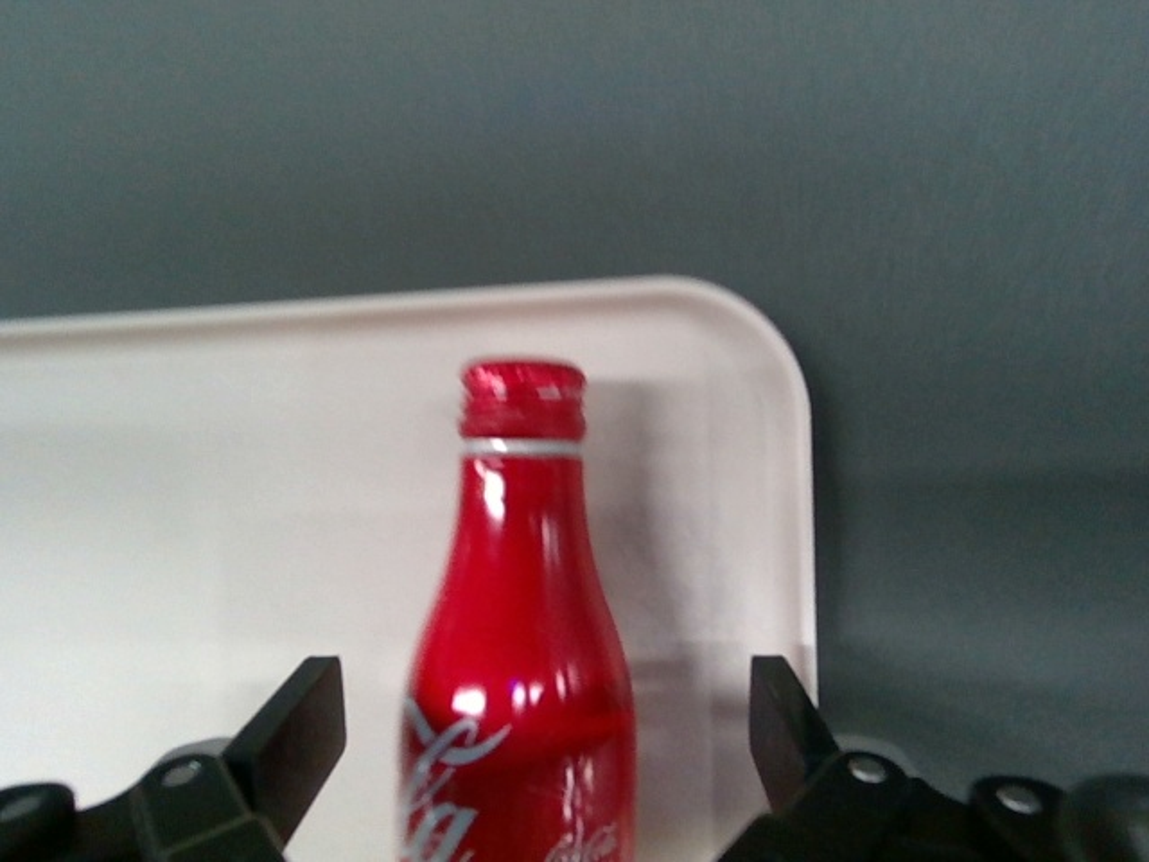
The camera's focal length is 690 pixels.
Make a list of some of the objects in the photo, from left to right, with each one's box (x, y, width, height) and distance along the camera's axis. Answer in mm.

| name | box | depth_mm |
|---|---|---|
| white plastic tray | [0, 278, 815, 584] | 205 |
| red coca-cola bottle | [400, 361, 236, 501] | 137 |

